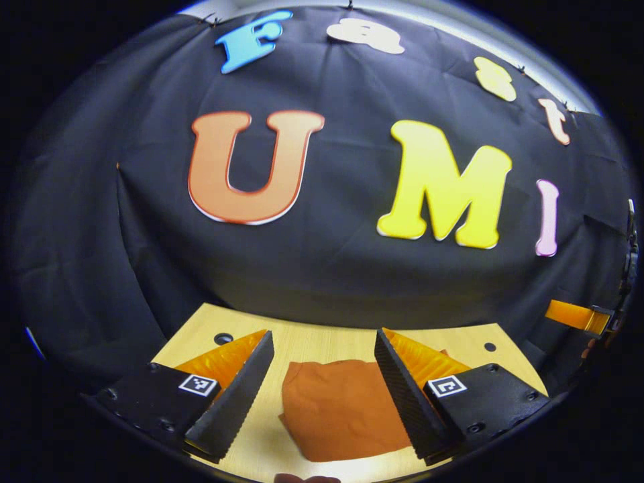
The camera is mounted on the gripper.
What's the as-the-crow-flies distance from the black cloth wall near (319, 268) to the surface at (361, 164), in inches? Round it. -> Roughly 12 inches.
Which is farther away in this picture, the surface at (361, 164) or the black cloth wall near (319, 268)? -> That would be the black cloth wall near (319, 268).
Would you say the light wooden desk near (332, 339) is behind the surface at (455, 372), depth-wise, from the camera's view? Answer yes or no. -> Yes
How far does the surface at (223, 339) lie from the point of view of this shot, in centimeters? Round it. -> Roughly 48 centimeters from the viewpoint.
